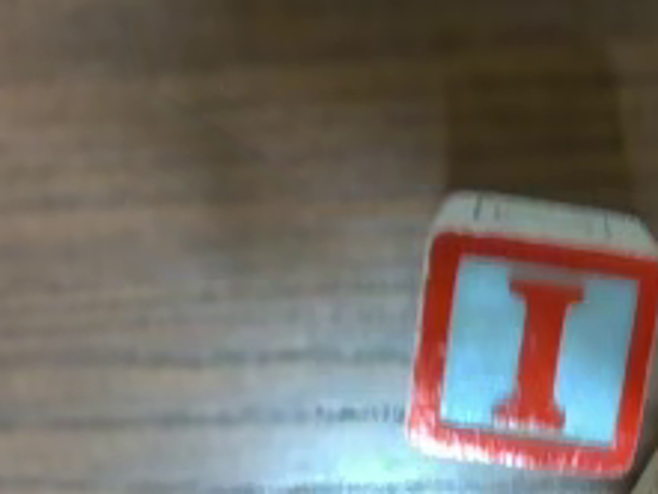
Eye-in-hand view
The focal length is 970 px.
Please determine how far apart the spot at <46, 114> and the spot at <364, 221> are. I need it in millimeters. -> They're about 52 millimeters apart.
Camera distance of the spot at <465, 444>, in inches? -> The camera is 4.9 inches from the spot at <465, 444>.
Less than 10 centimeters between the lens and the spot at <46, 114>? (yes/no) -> no
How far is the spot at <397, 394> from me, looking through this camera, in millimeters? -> Its depth is about 157 millimeters.
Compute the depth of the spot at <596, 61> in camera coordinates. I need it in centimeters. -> The spot at <596, 61> sits about 14.3 centimeters away.
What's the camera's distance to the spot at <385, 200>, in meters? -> The depth is 0.152 meters.
